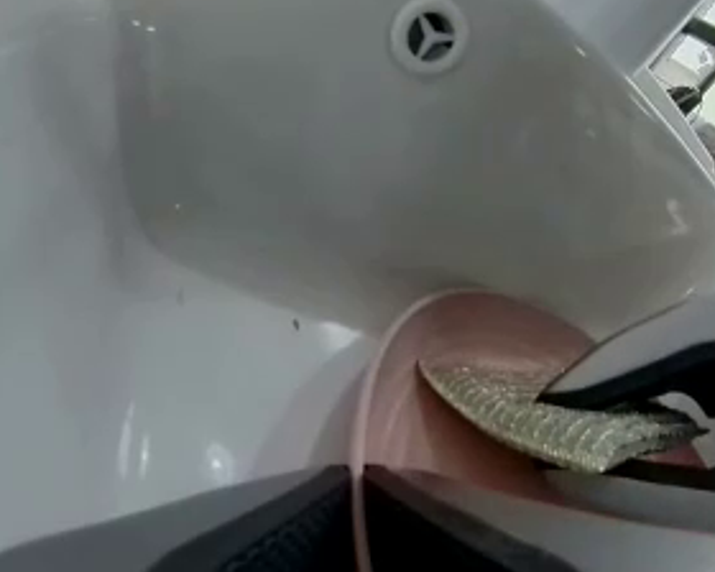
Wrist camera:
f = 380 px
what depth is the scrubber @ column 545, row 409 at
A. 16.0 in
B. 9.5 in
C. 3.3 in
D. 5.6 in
D
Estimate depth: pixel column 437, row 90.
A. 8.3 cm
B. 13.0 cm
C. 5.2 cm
B
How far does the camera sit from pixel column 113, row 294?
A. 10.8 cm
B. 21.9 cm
A
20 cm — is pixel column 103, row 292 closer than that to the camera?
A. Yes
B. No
A
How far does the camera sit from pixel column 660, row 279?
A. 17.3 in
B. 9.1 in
B
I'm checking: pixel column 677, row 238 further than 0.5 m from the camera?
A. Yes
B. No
B
